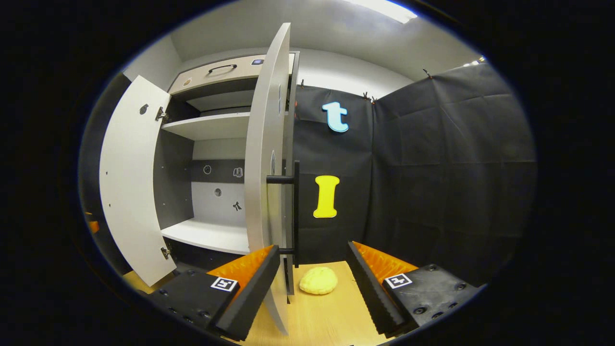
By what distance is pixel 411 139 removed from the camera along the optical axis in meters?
0.74

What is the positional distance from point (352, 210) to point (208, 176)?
89.3 cm

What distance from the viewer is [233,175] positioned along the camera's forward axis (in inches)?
24.15

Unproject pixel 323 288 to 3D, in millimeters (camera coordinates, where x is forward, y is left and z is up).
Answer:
(503, -66, -556)

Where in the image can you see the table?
(327, 321)

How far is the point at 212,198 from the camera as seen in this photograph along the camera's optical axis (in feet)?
1.97

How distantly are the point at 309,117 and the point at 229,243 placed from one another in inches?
36.57

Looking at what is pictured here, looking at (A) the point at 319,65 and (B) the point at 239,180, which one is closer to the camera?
(B) the point at 239,180

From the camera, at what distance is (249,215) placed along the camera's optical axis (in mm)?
118

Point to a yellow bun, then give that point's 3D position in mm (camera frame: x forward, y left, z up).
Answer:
(318, 280), at (530, -47, -520)

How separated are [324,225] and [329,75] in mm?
1421

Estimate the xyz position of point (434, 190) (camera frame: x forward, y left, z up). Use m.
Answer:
(0.599, -0.656, -0.078)

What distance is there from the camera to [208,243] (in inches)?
14.84

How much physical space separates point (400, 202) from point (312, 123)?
0.80 meters

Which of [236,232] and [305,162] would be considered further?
[305,162]

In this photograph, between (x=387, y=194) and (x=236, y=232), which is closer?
(x=236, y=232)

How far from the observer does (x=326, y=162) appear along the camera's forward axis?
0.97 metres

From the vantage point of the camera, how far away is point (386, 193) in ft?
2.95

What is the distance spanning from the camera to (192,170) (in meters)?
0.58

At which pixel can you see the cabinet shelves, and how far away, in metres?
(211, 126), 0.421 metres
